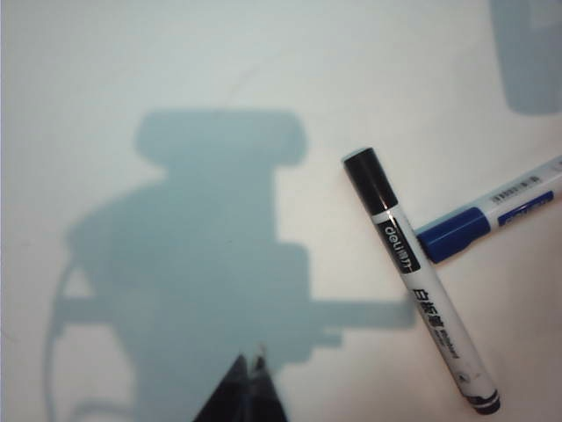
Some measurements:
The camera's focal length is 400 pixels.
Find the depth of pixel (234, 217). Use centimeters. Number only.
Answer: 21.2
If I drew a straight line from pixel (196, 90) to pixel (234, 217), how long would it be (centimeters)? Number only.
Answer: 6.9
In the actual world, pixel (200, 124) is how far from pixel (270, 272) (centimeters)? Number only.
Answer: 8.7
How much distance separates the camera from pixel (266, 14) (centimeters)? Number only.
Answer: 20.6
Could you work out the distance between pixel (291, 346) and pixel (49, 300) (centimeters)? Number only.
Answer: 13.4
